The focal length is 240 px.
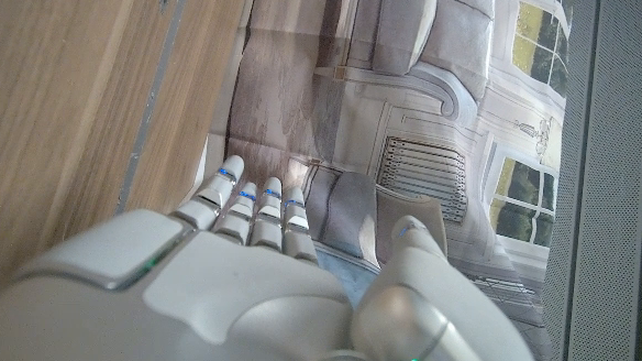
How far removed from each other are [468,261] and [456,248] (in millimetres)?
37

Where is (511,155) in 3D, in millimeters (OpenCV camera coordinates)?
(439, -52, 600)

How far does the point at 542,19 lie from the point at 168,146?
85.7 cm

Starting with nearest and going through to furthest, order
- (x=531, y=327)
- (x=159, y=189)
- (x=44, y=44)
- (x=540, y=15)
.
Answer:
(x=44, y=44)
(x=159, y=189)
(x=531, y=327)
(x=540, y=15)

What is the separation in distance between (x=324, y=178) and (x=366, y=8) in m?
0.346

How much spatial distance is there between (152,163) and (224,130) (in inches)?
9.75

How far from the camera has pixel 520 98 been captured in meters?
0.601

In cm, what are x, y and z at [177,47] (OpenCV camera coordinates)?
(-17.5, -14.8, 28.8)

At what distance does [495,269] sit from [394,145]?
0.327 meters

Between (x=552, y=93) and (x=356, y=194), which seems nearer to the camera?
(x=356, y=194)

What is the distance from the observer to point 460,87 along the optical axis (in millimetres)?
544

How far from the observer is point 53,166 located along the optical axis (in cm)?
15.1

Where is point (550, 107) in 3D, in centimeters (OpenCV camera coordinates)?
(55.5, -16.3, 64.2)

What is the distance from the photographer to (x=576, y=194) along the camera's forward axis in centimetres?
120.5

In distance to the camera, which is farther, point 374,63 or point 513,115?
point 513,115

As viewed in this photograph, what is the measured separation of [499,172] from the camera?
1.952 feet

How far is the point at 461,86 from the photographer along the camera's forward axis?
54.6 centimetres

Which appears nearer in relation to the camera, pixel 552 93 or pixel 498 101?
pixel 498 101

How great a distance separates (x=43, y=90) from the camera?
13.4 cm

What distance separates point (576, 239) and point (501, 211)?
0.923 meters

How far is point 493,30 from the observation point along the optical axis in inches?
23.19

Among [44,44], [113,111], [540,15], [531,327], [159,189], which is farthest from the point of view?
[540,15]

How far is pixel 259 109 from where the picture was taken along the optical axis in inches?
21.14
